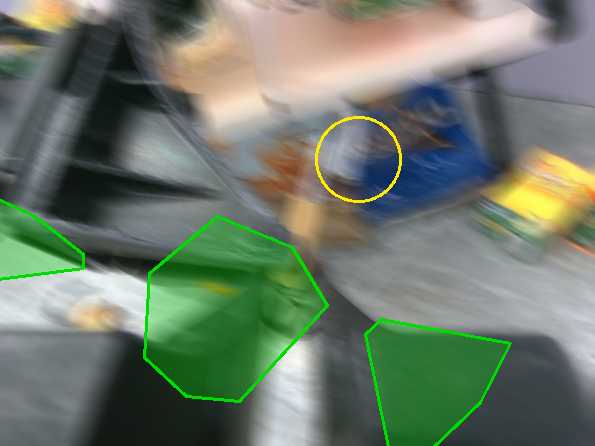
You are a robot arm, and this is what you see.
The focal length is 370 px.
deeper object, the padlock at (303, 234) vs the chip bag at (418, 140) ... chip bag
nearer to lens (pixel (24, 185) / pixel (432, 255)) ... pixel (24, 185)
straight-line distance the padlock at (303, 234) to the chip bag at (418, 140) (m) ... 0.369
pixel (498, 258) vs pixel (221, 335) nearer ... pixel (221, 335)
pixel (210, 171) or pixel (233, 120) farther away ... pixel (233, 120)
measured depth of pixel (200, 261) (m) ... 0.119
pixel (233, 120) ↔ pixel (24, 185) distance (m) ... 0.222
